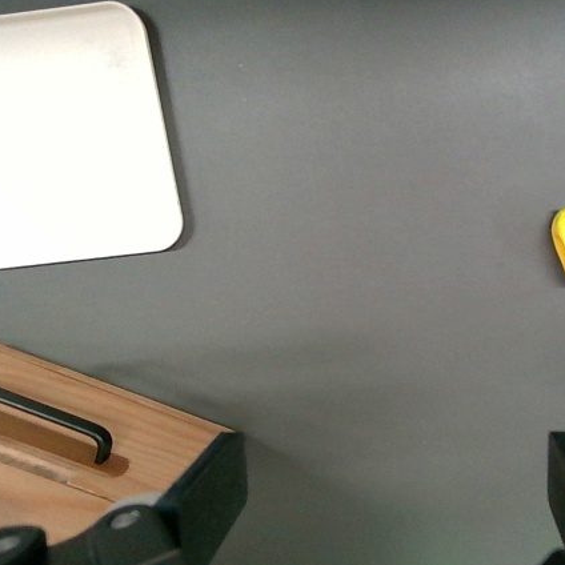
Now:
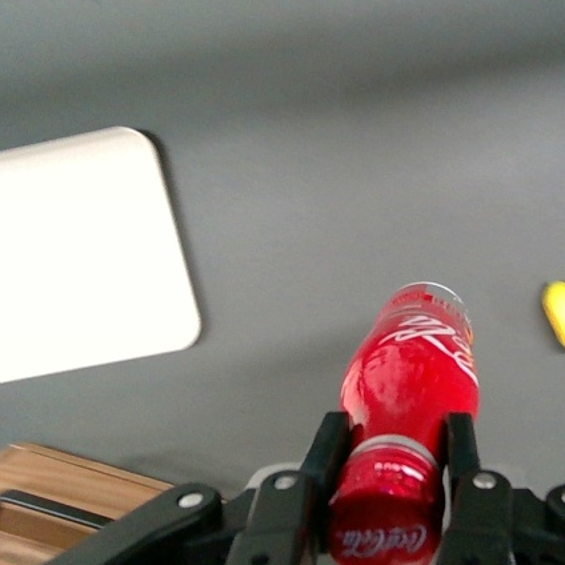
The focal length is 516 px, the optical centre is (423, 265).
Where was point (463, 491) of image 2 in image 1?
on the gripper
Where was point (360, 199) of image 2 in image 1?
[365, 102]
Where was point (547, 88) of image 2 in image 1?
out of view
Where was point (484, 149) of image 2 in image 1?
[502, 59]
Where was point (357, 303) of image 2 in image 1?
[353, 215]
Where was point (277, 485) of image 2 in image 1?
on the gripper
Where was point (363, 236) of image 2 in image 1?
[365, 143]
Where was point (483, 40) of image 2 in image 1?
out of view
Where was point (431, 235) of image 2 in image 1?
[437, 147]
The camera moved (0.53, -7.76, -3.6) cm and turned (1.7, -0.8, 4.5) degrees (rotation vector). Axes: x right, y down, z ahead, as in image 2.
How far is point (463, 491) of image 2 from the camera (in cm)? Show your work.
In image 1: it moves with the camera, so can't triangulate
Depth by eye ≈ 10.4 cm
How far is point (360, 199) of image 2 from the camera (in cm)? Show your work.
In image 1: (365, 102)
Lens distortion: small
With the camera's turn undone = (365, 102) rotated by (-1.7, 0.8, -4.5) degrees = (361, 124)
Disparity in y = 124 - 199 = -75 px
Pixels from centre = 124 - 265 = -141 px
Depth = (focal length · move down - pixels from centre · move ahead) / disparity = (516 · (-7.76) - (-141) · (-3.6)) / (-75) = (-4004.16 - 507.6) / (-75) = -4511.76 / (-75) = 60.2 cm
